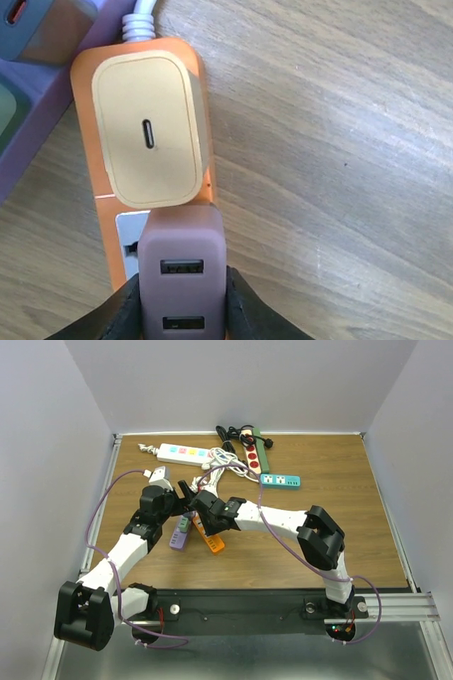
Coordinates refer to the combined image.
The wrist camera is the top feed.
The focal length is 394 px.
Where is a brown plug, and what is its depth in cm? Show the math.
Pixel: (182, 304)
Edge pixels: (139, 277), (225, 277)
Span in the image = 225 − 139 = 86 px
Real span ≈ 2.6 cm
Distance from the camera = focal length × real span / span in the image = 394 × 2.6 / 86 = 11.9 cm
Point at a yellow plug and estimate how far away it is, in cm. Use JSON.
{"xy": [151, 130], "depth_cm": 11.7}
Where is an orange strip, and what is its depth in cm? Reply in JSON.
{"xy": [85, 115], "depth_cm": 15.4}
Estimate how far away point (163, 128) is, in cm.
11.7
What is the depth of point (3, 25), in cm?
11.6
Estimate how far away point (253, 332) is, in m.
0.087
